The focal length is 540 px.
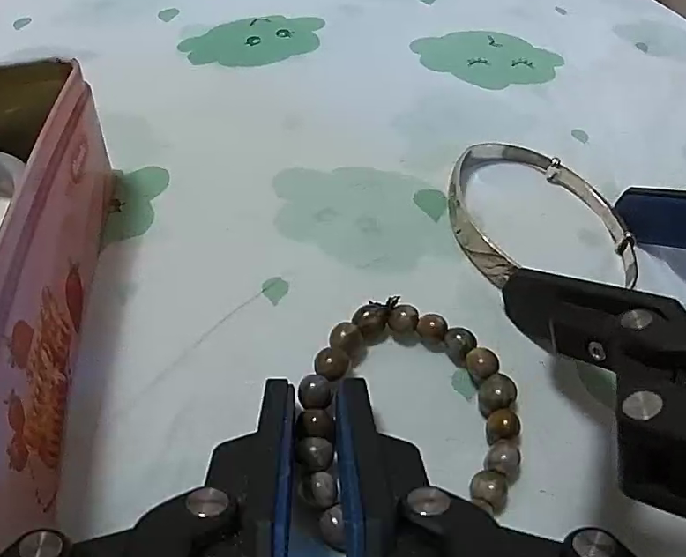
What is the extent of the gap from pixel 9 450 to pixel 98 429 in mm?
32

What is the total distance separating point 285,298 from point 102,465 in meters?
0.065

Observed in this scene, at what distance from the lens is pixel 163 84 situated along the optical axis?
7.99 inches

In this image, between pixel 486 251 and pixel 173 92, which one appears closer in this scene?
pixel 486 251

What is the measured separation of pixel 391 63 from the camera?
8.46 inches

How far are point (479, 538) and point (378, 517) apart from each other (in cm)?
1.6

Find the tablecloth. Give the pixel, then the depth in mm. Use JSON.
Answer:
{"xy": [304, 107], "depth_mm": 195}

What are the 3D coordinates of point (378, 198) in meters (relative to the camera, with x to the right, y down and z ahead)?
(0.011, -0.025, 0.169)

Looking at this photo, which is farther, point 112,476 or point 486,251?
point 486,251

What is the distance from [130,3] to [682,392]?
11.39 inches

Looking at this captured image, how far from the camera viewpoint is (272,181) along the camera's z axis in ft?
0.565

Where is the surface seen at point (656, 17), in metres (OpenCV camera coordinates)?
(0.194, -0.155, 0.261)

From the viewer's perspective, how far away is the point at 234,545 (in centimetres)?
7.2

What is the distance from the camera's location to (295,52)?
21.7 cm

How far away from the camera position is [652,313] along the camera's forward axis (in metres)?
0.098

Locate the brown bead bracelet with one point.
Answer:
[419, 407]

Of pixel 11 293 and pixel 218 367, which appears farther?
pixel 218 367

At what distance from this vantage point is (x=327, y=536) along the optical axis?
0.351ft

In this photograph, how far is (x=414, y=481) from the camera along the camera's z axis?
8.8 centimetres
